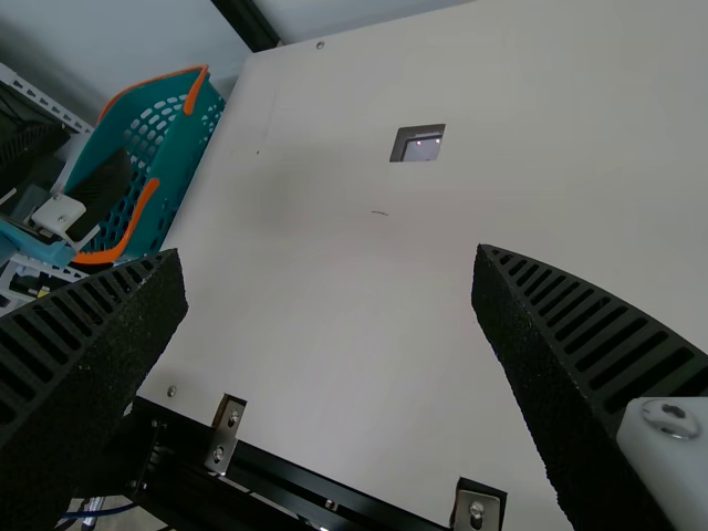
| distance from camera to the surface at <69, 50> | 103.0 cm. |
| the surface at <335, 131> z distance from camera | 59.9 cm. |
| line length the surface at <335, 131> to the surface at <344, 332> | 28.9 cm. |
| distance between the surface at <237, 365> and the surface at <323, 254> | 16.8 cm. |
